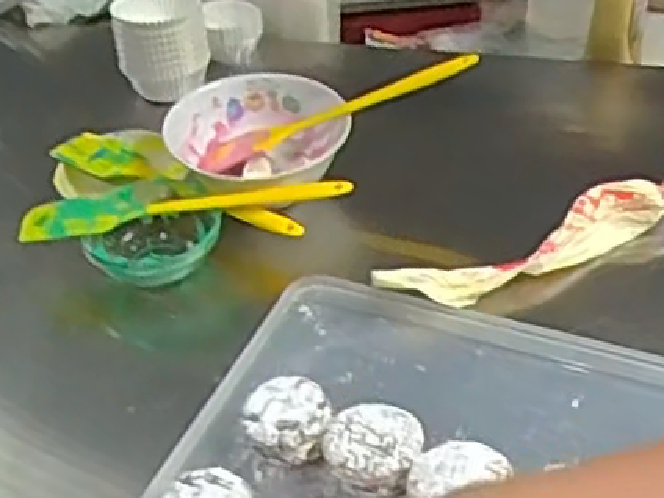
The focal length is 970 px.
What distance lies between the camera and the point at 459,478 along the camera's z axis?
474 mm

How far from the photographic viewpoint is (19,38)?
95.0 cm

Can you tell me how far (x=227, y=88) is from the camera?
727 mm

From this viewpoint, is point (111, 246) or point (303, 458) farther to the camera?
point (111, 246)

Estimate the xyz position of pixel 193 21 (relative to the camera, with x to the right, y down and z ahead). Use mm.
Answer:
(-113, -187, 797)

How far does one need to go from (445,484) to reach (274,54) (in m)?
0.534

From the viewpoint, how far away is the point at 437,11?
0.977m

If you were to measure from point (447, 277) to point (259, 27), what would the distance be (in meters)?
0.368

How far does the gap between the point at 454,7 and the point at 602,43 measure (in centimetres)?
18.3

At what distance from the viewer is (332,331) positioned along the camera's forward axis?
59.9cm

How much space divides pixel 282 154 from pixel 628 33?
0.327 m

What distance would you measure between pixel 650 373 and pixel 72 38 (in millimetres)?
642

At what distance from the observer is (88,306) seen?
25.44 inches

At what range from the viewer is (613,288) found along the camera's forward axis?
24.34 inches

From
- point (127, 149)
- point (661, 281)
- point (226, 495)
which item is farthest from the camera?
point (127, 149)

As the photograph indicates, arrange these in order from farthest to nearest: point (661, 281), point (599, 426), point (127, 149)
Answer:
1. point (127, 149)
2. point (661, 281)
3. point (599, 426)

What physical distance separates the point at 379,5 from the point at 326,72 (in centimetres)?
11.9

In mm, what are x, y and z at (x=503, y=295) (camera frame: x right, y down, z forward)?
(111, 30, 627)

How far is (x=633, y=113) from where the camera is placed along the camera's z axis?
0.906 metres

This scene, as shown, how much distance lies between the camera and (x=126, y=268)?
62.8cm

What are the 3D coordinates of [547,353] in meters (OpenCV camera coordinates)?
(0.125, 0.061, 0.562)

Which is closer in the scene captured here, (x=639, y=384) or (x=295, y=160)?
(x=639, y=384)

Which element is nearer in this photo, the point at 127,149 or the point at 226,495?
the point at 226,495
